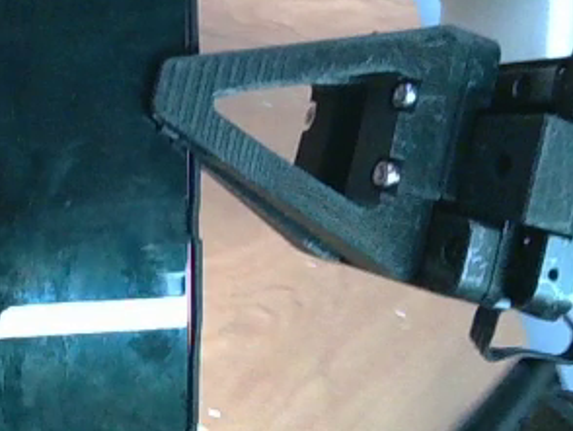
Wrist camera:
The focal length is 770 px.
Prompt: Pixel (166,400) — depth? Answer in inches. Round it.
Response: 8 in or so.

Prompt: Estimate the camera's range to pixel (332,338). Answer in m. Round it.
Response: Close to 0.48 m.

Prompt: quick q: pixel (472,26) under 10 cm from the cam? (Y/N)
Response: N

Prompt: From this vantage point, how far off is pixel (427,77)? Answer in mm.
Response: 200 mm.

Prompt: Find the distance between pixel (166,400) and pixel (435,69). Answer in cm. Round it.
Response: Best guess: 11 cm.

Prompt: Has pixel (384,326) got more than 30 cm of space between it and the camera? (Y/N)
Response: Y

